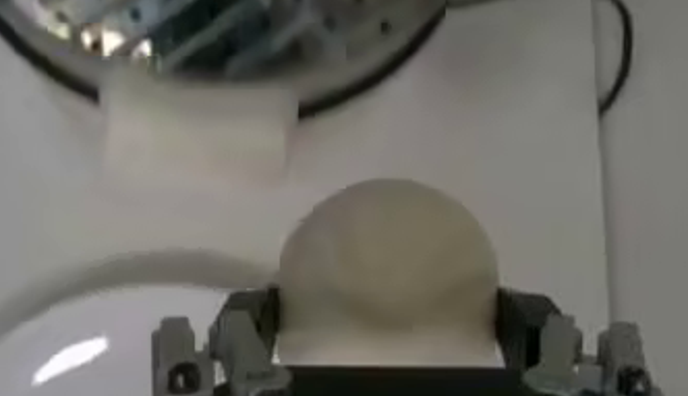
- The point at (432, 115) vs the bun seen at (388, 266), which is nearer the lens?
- The bun seen at (388, 266)
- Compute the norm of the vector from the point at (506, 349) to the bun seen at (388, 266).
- 46 mm
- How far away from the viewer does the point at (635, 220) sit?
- 528 mm
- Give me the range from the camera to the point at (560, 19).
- 574 mm
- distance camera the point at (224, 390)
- 158 mm
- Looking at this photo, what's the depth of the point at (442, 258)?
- 231 mm
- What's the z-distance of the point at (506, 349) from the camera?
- 222 mm
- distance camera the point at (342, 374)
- 166 mm
